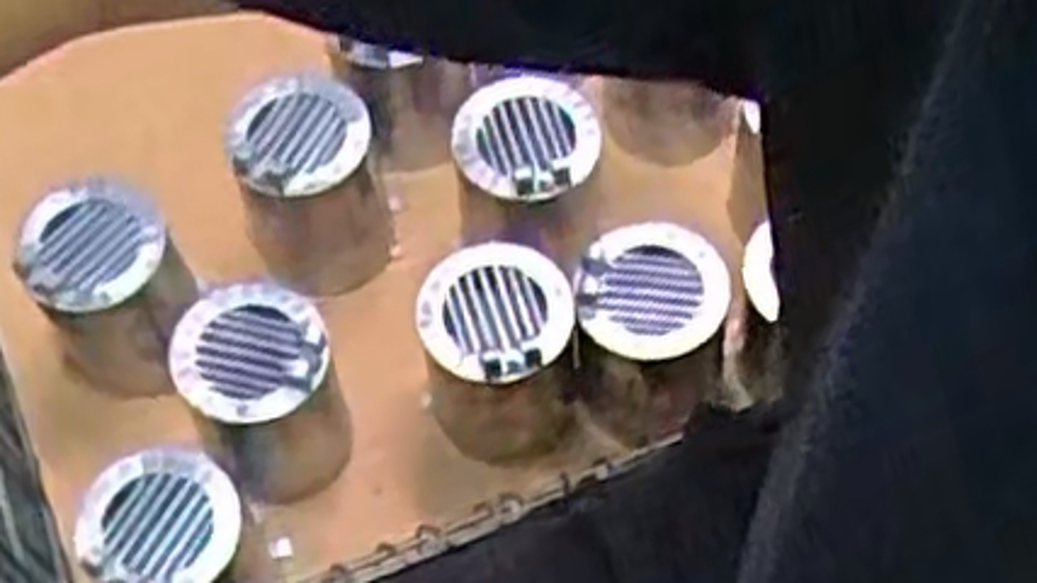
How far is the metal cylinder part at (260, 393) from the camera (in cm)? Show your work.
Edges: (260, 282), (261, 504)
Physical span ~ 13.0 cm
Span in the image = sqrt((261 - 260)**2 + (504 - 282)**2) = 222 px
Focal length ~ 1510 px
Distance from the camera = focal length * physical span / span in the image = 1510 * 13.0 / 222 = 88.4 cm
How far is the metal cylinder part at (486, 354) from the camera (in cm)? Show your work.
Edges: (494, 242), (494, 465)
Physical span ~ 13.2 cm
Span in the image = 465 - 242 = 223 px
Distance from the camera = focal length * physical span / span in the image = 1510 * 13.2 / 223 = 89.4 cm
